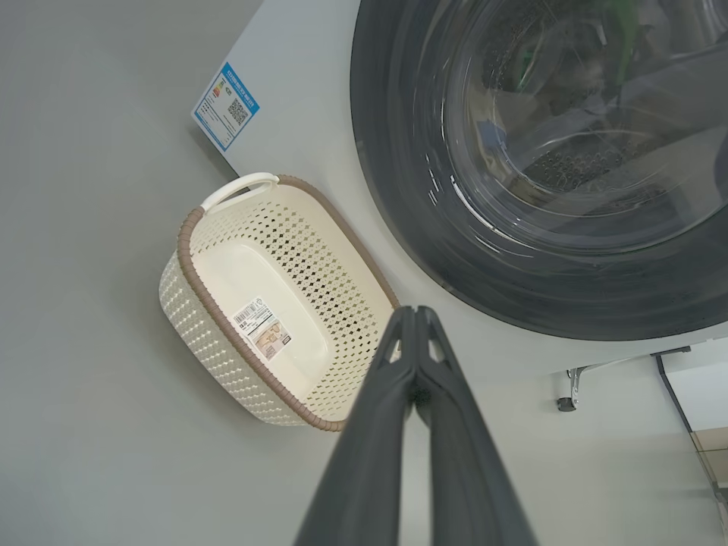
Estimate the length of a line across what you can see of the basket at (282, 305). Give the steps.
Actual size ≈ 24.3 cm
Edges: (208, 368), (359, 242)
Size in pixels = √((359 - 208)² + (368 - 242)²) = 197 px
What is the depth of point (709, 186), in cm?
34.7
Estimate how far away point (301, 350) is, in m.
0.551
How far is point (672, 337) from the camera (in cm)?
42.1
